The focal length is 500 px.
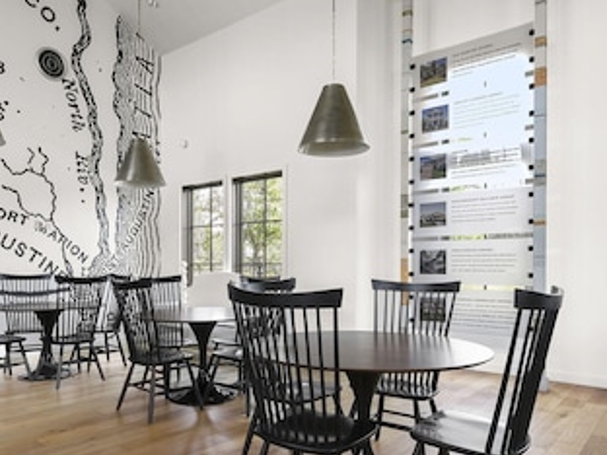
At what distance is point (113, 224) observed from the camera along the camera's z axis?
637 cm

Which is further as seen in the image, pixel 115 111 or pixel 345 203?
pixel 115 111

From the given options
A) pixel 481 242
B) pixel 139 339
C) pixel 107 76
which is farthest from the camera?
pixel 107 76

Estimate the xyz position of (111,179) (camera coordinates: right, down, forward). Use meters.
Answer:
(-2.54, -0.61, 6.38)

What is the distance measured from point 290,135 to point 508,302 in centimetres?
288

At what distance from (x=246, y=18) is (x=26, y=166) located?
3.21m

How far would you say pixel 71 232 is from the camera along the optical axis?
229 inches

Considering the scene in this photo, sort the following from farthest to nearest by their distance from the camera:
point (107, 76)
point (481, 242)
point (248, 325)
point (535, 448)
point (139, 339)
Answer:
point (107, 76), point (481, 242), point (139, 339), point (535, 448), point (248, 325)

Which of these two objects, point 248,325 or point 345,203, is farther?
point 345,203

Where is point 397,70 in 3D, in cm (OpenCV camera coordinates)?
(101, -174, 592)

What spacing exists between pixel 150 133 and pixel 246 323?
579 cm

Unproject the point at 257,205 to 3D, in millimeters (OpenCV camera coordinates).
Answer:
(-607, -264, 6225)

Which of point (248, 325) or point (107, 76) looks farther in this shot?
point (107, 76)

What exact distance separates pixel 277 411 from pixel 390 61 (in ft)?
15.8

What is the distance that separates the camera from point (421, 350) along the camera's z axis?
2.23m

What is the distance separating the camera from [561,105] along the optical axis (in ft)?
16.1

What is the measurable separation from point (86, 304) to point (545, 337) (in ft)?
13.2

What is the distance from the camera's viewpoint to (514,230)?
5.02 m

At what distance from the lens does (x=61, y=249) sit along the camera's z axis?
225 inches

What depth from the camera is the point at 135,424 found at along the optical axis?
10.4ft

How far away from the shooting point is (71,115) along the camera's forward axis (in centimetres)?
590

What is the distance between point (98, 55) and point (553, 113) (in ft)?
17.1

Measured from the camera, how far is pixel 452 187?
17.7 ft
